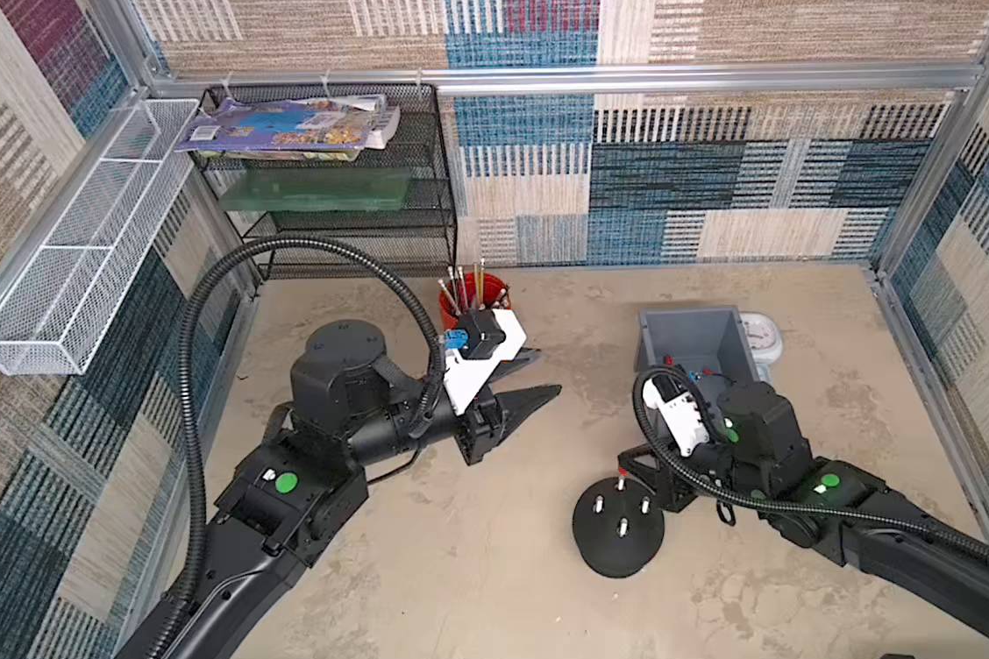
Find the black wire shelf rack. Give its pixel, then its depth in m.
(373, 209), 0.957 m
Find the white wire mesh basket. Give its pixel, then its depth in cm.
(43, 325), 70.5 cm
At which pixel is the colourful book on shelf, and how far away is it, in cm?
(339, 128), 83.1 cm
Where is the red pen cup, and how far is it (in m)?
(472, 294), 1.022 m
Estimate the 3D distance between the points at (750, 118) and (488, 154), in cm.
41.8
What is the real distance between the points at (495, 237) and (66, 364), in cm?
71.5
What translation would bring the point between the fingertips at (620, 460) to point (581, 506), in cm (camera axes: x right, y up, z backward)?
-4.2, -7.3, -6.7
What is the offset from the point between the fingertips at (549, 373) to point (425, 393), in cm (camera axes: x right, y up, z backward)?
-10.4, -1.2, 6.9
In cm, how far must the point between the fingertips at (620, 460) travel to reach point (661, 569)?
19.3
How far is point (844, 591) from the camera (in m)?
0.865
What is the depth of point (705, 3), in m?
0.892
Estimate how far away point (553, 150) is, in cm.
108.4
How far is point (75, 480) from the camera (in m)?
0.804
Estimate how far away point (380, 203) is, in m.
0.956
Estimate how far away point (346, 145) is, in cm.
80.8
